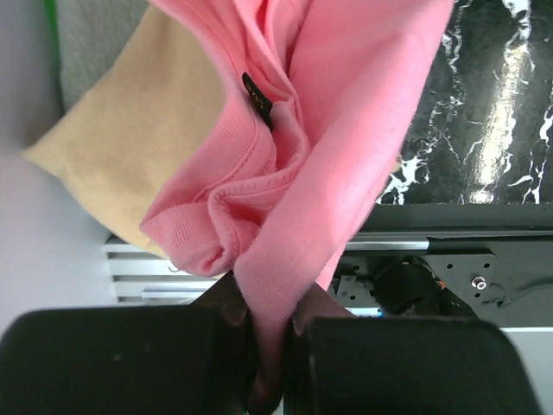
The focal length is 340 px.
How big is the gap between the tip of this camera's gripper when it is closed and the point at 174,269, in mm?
247

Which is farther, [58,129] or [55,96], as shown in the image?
[55,96]

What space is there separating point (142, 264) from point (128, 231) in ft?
0.316

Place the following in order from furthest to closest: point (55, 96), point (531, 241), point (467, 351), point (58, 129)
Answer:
point (531, 241) → point (55, 96) → point (58, 129) → point (467, 351)

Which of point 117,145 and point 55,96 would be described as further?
point 55,96

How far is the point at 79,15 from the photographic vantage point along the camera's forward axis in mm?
233

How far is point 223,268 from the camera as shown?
0.111 meters

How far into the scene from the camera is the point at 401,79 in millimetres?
105

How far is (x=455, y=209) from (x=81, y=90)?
0.360m

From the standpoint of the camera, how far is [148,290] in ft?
1.235

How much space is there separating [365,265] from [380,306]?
49 mm

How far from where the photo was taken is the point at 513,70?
284 mm

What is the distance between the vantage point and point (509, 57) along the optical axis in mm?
279

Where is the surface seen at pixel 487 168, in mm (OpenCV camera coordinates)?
(202, -41, 321)

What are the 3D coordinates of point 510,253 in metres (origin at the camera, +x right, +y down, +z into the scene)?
(0.251, 0.046, 0.360)

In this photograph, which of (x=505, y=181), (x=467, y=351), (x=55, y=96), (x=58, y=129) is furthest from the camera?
(x=505, y=181)

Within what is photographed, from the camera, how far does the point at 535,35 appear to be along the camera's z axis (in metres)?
0.273

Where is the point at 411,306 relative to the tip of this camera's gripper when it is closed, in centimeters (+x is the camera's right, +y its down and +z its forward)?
(10.7, 5.6, 11.3)

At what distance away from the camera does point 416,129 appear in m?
0.304

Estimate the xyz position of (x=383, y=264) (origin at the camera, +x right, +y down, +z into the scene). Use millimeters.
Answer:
(111, 56, 353)

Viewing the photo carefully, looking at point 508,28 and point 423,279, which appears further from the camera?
point 423,279

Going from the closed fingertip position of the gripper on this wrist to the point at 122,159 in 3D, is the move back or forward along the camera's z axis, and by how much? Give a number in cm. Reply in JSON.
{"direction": "forward", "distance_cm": 9.8}

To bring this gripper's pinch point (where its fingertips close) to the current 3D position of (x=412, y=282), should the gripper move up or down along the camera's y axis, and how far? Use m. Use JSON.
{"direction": "down", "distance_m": 0.049}

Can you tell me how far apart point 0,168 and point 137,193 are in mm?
86

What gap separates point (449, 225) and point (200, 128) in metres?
0.281

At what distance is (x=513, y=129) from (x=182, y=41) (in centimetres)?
29.4

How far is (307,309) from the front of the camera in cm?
8.0
